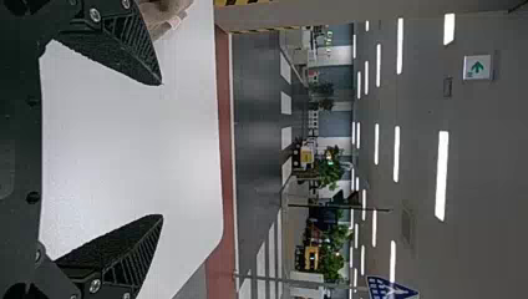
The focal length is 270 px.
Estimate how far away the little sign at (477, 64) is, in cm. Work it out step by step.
Physical span: about 21.9 cm
Edge pixels: (477, 56), (477, 79)
Span in the image = 79 - 56 = 23 px
Depth = focal length * physical span / span in the image = 270 * 21.9 / 23 = 257.1 cm
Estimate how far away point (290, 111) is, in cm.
867.6
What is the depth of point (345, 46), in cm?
1357.6
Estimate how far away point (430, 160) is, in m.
4.306
